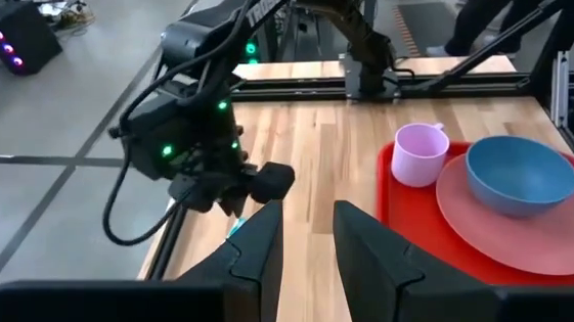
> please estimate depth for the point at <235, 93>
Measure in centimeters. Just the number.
87.4
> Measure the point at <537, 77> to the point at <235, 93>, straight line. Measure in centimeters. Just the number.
70.3
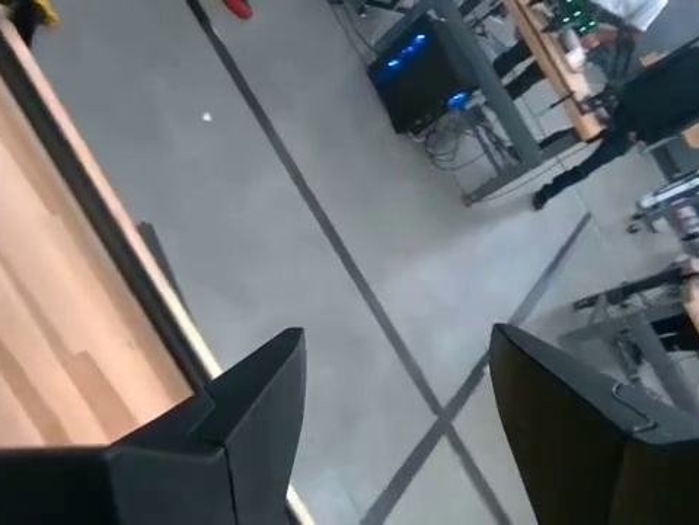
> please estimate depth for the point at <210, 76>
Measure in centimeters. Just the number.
198.7
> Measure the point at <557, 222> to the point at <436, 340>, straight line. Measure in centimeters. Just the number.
228.2
